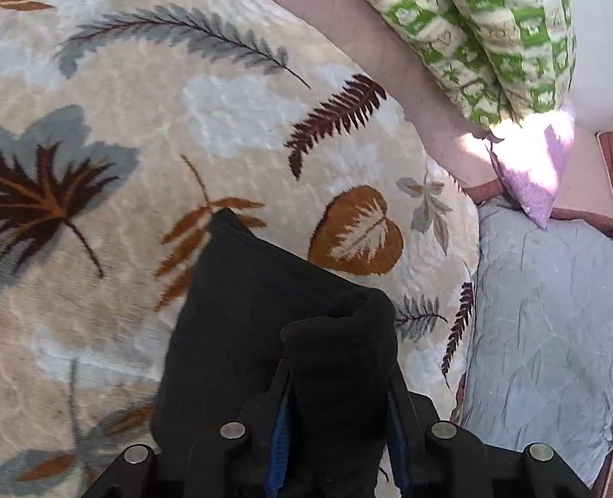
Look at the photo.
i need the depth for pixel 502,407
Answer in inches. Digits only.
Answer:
17.2
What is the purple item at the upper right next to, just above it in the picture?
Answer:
A green-and-white patterned bundle
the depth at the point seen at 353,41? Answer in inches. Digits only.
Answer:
14.1
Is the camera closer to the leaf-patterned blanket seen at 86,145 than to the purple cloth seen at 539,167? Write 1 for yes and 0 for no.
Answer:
1
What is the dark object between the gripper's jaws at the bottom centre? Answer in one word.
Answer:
Cloth
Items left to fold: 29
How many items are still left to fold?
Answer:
There are 29 items left to fold.
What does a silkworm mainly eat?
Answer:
Mulberry leaves
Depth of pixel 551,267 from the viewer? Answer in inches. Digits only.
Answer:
19.8
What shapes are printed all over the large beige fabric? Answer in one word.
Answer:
Leaves
